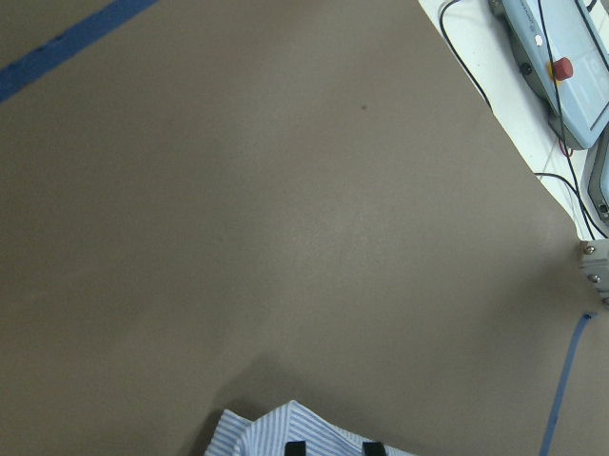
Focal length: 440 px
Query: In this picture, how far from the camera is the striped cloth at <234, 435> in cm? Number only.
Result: 19.7
